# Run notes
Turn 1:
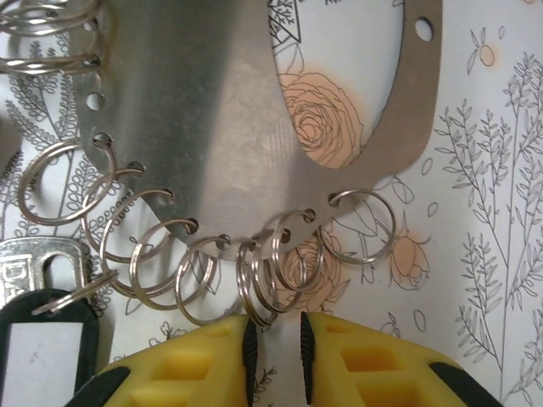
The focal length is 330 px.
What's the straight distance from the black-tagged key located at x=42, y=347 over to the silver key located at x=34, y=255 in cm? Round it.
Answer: Approximately 2 cm.
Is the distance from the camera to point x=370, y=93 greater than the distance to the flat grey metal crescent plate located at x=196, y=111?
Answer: Yes.
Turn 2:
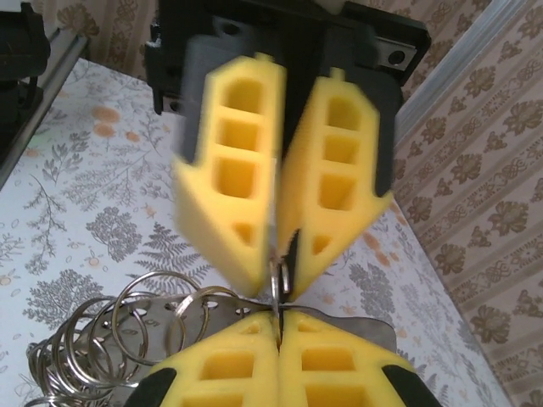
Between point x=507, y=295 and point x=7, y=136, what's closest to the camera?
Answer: Point x=7, y=136.
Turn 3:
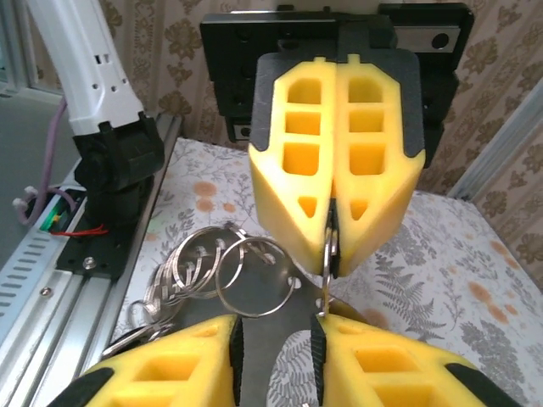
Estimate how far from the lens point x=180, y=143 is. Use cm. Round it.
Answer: Approximately 63 cm.
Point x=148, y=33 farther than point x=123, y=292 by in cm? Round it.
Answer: Approximately 22 cm.
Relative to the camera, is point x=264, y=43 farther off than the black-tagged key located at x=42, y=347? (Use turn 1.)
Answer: Yes.
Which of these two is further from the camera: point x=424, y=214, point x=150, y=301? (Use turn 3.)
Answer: Point x=424, y=214.
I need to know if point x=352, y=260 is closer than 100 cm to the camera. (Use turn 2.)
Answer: Yes.
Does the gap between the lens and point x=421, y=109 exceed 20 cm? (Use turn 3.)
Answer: No.
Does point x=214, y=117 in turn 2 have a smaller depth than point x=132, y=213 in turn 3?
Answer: Yes.
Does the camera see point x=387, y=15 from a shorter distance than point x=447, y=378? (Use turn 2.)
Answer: Yes.
